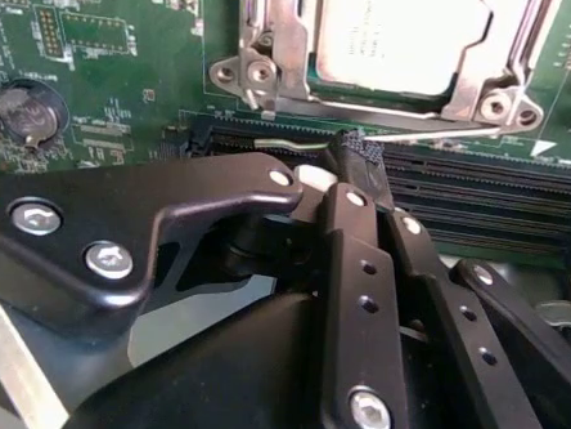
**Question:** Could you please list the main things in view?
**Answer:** Black gripper, green circuit board, silver processor, metal bracket and levers, black slots, round battery, screws

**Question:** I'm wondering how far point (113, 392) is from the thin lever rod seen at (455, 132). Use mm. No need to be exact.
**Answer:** 129

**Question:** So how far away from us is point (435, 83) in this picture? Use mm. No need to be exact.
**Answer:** 140

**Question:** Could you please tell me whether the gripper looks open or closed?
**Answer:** The gripper looks closed, or nearly so, with its fingertips close together.

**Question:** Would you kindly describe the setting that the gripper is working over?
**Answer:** It is working over a green circuit board with electronic components on it.

